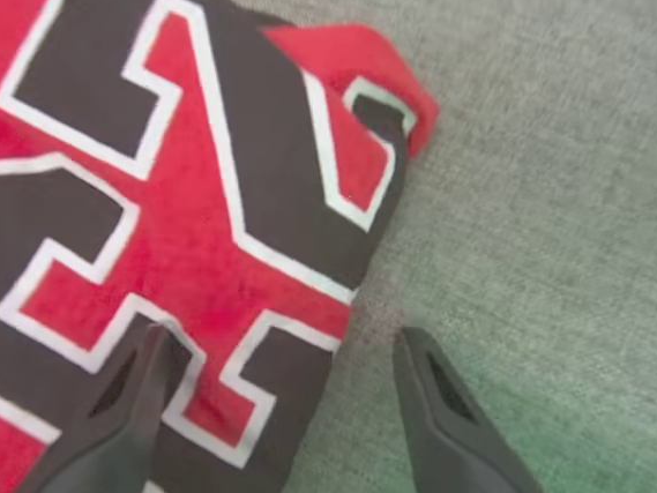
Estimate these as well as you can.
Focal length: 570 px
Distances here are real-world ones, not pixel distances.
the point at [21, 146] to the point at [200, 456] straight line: 6.2 centimeters
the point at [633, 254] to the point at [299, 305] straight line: 6.1 centimeters
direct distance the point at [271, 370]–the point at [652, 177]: 7.9 centimeters
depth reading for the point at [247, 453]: 9.5 centimeters
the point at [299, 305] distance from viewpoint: 9.7 centimeters
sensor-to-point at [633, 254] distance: 10.8 centimeters
